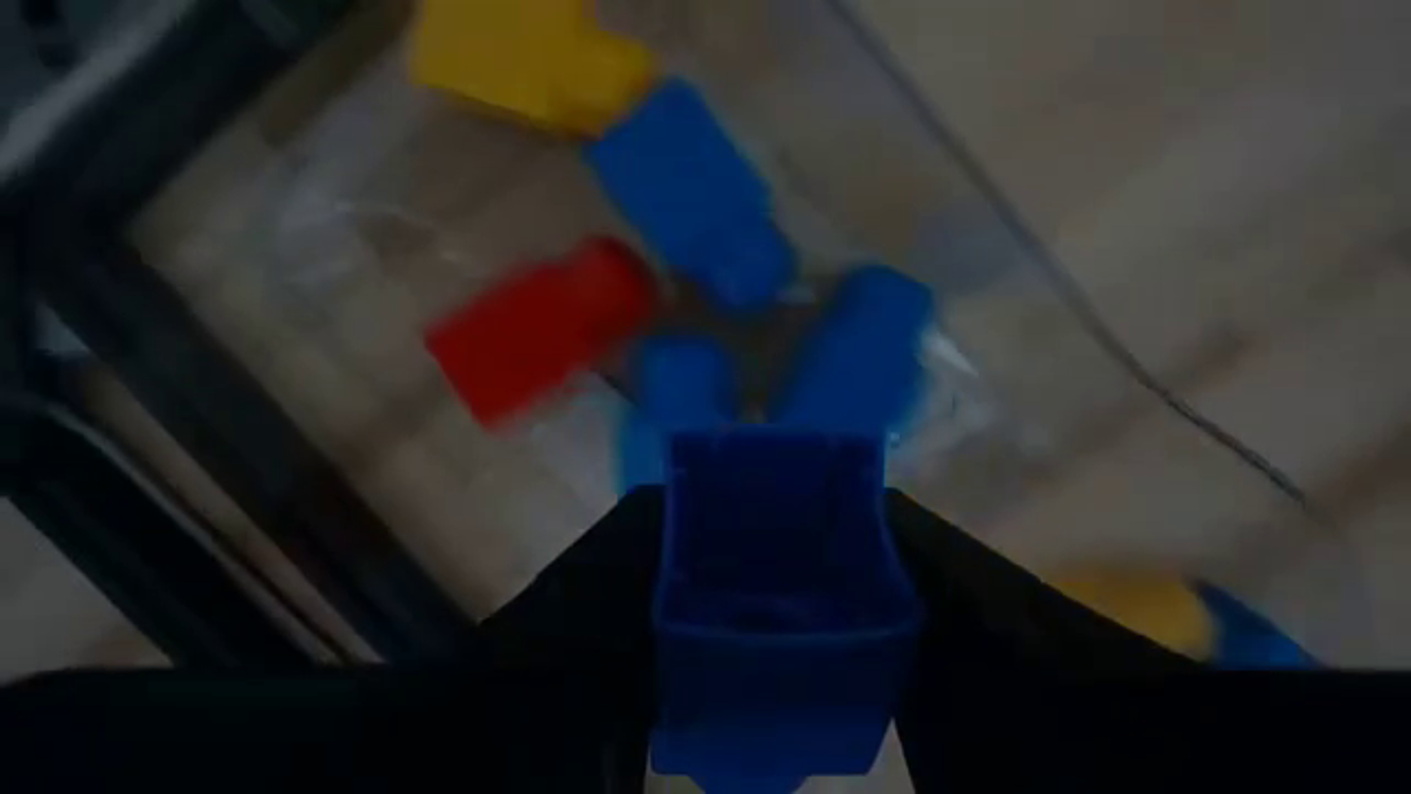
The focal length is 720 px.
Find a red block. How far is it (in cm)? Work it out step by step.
Location: (569, 307)
Edge pixels: (453, 383), (642, 261)
Apparent size = sqrt((642 - 453)^2 + (383 - 261)^2) = 225 px
Actual size: about 6.1 cm
Distance from the camera = focal length * actual size / apparent size = 720 * 6.1 / 225 = 19.5 cm
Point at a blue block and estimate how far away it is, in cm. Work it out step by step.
Location: (677, 177)
Edge pixels: (630, 116), (775, 293)
Apparent size = sqrt((775 - 630)^2 + (293 - 116)^2) = 229 px
Actual size: about 5.9 cm
Distance from the camera = focal length * actual size / apparent size = 720 * 5.9 / 229 = 18.6 cm
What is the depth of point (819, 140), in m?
0.21
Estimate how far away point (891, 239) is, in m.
0.22
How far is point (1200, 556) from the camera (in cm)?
23.6
